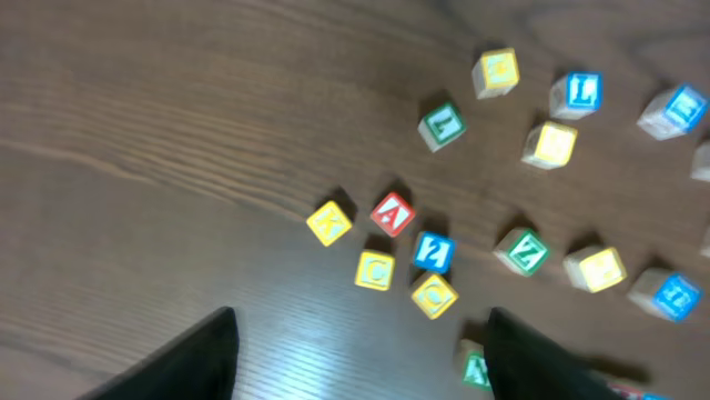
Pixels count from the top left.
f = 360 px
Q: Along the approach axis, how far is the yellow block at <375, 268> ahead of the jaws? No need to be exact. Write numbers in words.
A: Nineteen centimetres.
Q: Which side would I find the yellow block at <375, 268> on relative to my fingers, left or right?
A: Right.
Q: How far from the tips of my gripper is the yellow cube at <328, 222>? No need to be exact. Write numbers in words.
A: Twenty-three centimetres.
